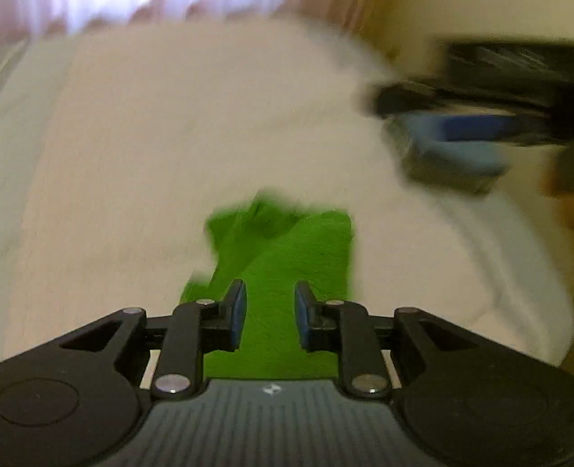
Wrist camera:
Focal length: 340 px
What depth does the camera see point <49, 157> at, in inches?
21.5
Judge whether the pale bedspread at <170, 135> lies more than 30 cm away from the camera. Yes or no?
yes
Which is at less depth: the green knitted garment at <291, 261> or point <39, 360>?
point <39, 360>
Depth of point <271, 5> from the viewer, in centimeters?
144.4
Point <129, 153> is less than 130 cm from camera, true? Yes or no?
yes
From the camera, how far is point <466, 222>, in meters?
0.700
